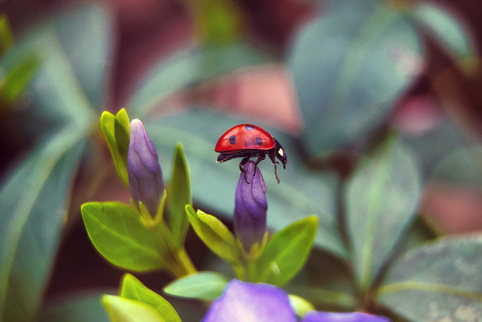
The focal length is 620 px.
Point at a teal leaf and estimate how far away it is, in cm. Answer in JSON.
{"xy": [227, 174], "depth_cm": 8.9}
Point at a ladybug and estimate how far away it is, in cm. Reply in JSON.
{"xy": [249, 146], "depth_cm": 6.3}
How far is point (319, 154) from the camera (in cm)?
9.2
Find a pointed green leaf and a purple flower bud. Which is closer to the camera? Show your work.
Pointed green leaf: pixel (380, 206), depth ~ 8.7 cm
Purple flower bud: pixel (143, 169), depth ~ 6.0 cm
Compare the depths: 6.0 < 8.7
Answer: purple flower bud
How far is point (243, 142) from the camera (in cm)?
6.3
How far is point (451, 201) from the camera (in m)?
0.12
